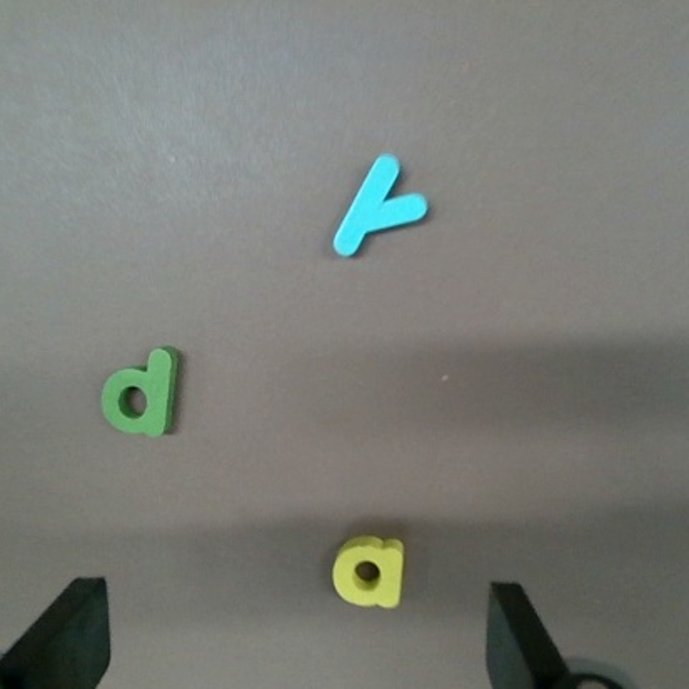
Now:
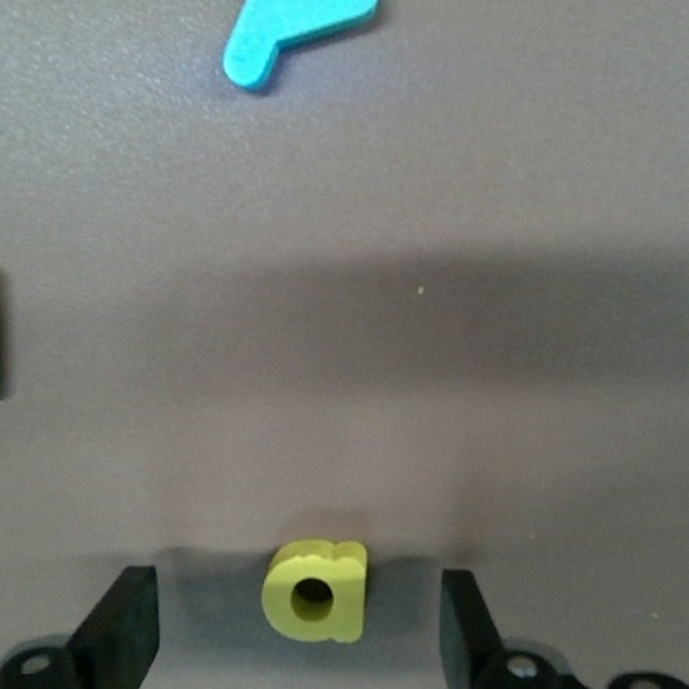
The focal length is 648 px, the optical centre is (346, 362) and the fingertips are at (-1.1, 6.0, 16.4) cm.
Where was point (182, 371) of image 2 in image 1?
[291, 420]
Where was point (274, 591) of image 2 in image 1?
[341, 568]
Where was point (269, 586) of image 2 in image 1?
[338, 565]
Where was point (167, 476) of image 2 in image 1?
[276, 487]
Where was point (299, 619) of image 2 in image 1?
[356, 589]
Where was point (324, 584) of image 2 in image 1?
[375, 566]
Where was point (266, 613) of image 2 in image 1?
[334, 583]
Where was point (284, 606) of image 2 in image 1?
[347, 579]
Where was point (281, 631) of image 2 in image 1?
[343, 597]
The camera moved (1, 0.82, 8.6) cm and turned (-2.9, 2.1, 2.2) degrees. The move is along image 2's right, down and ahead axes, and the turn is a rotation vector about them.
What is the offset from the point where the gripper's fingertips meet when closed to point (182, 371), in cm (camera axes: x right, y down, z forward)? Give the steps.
Same point in image 1: (291, 420)
Lens distortion: small
Corrected for the turn = (291, 420) rotated by (2.9, -2.1, -2.2) degrees = (269, 390)
Disparity in x = 269 − 182 = 87 px
Pixels from centre = 269 − 346 = -77 px
Depth = (focal length × move right − pixels from centre × move ahead) ÷ disparity = (648 × 1 − (-77) × 8.6) ÷ 87 = (648 − (-662.2)) ÷ 87 = 1310.2 ÷ 87 = 15.1 cm
Right of the camera = (x − centre x) × depth ÷ focal length = (182 − 346) × 15.1 ÷ 648 = -3.8 cm
Down from the camera = (y − centre y) × depth ÷ focal length = (371 − 362) × 15.1 ÷ 648 = 0.2 cm
From the fingertips = (right, down, depth) − fingertips = (-3.8, 0.2, 15.1) − (-1.1, 6.0, 16.4) = (-2.7, -5.8, -1.3) cm
Between the fingers? no
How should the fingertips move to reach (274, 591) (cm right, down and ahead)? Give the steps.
Same point in image 1: (341, 568)
Lens distortion: small
Corrected for the turn = (341, 568) rotated by (2.9, -2.1, -2.2) degrees = (325, 533)
Disparity in y = 533 − 591 = -58 px
Pixels from centre = 533 − 362 = 171 px
Depth = (focal length × move down − pixels from centre × move ahead) ÷ disparity = (648 × 0.82 − 171 × 8.6) ÷ (-58) = (531.36 − 1470.6) ÷ (-58) = -939.24 ÷ (-58) = 16.2 cm
Right of the camera = (x − centre x) × depth ÷ focal length = (274 − 346) × 16.2 ÷ 648 = -1.8 cm
Down from the camera = (y − centre y) × depth ÷ focal length = (591 − 362) × 16.2 ÷ 648 = 5.7 cm
From the fingertips = (right, down, depth) − fingertips = (-1.8, 5.7, 16.2) − (-1.1, 6.0, 16.4) = (-0.7, -0.3, -0.2) cm
Between the fingers? yes
